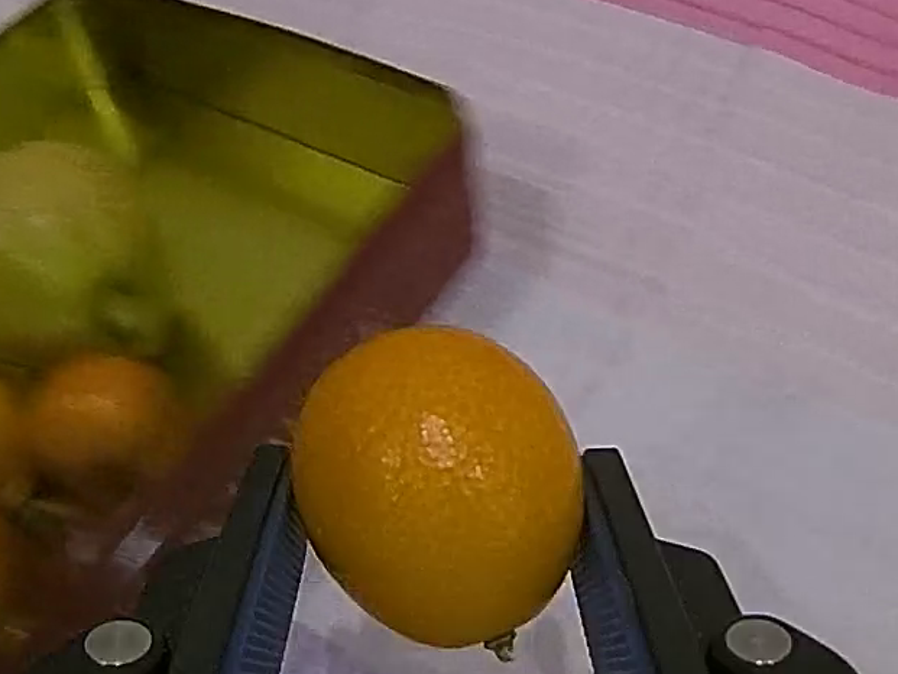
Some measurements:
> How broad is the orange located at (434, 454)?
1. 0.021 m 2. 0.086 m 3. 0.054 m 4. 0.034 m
4. 0.034 m
